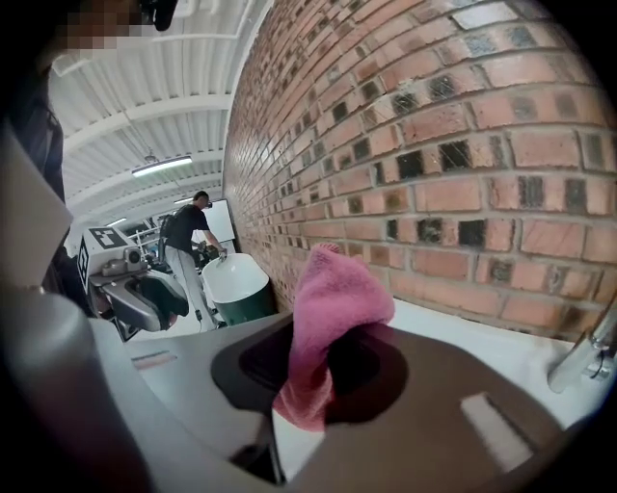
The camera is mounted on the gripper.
Guess how far the cloth at column 333, row 326 is from the lens. 0.074 m
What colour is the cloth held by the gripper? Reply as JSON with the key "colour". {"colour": "pink"}
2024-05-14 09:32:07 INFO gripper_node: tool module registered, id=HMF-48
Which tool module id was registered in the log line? The registered tool module id was HMF-48.
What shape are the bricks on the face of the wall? Mostly rectangular
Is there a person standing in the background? Yes, there is.
